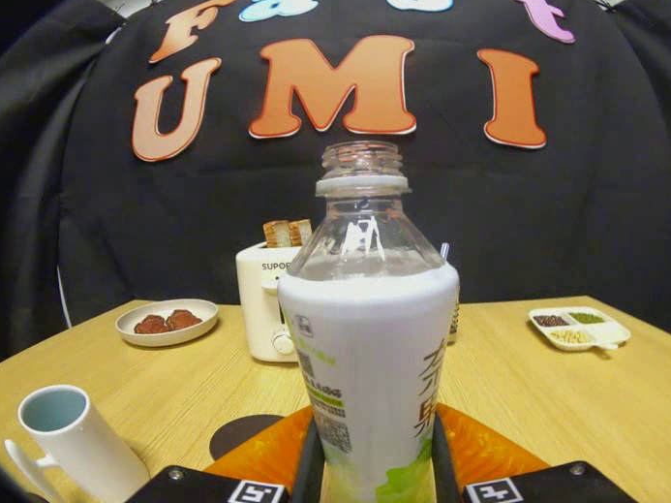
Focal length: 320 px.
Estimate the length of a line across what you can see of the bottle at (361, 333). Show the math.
Physical size ≈ 4.8 cm
Opposite edges: (287, 324), (445, 344)
Apparent size = √((445 − 287)² + (344 − 324)²) = 159 px
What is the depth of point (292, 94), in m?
0.525
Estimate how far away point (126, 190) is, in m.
0.599
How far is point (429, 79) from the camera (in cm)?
52.2
